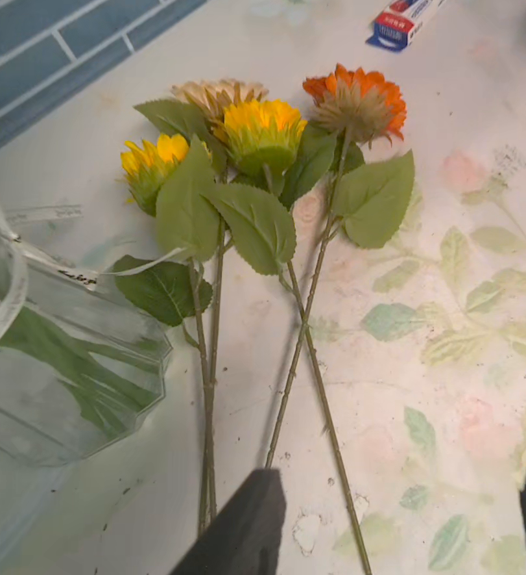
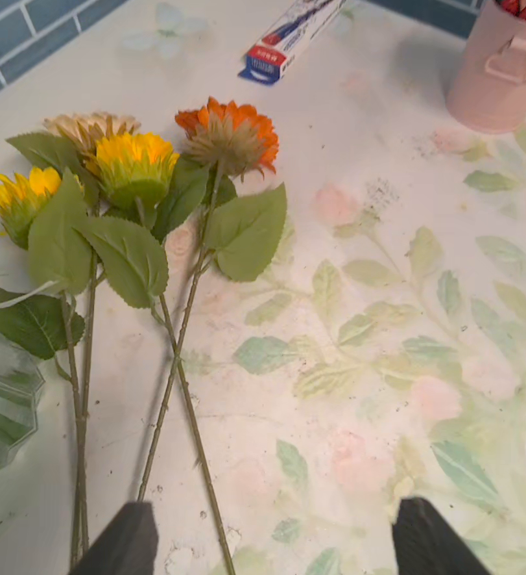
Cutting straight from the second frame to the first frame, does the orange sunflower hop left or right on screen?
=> Right.
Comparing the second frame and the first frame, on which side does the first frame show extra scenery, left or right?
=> Left.
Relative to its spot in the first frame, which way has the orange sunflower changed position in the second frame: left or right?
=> Left.
